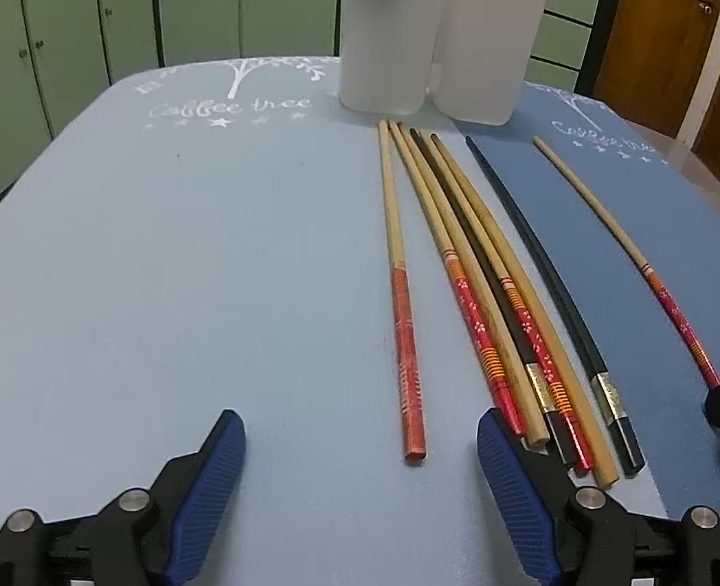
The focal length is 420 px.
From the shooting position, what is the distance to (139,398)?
0.125m

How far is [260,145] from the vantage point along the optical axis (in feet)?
0.814

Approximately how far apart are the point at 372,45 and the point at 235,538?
0.949ft

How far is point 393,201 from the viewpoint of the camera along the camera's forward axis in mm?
209

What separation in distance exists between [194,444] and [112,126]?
276mm

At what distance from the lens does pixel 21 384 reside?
121 mm

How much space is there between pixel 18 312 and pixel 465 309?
0.643 ft

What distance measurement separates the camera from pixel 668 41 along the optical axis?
5.368ft

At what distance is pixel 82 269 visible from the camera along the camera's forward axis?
0.165 metres

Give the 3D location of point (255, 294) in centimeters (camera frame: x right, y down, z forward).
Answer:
(-4.1, 0.1, 16.2)

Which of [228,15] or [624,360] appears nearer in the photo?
[624,360]

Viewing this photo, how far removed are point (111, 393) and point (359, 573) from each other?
0.100 meters

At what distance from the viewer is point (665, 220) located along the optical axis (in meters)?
0.242

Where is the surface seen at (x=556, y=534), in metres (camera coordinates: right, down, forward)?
(0.038, 0.046, 0.064)

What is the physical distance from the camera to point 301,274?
0.172 metres

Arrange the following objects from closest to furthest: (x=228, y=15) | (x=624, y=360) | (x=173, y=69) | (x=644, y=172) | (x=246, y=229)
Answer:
(x=624, y=360) → (x=246, y=229) → (x=644, y=172) → (x=173, y=69) → (x=228, y=15)

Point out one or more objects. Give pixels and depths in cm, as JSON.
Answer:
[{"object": "light blue mat", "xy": [121, 284], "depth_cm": 16.0}]
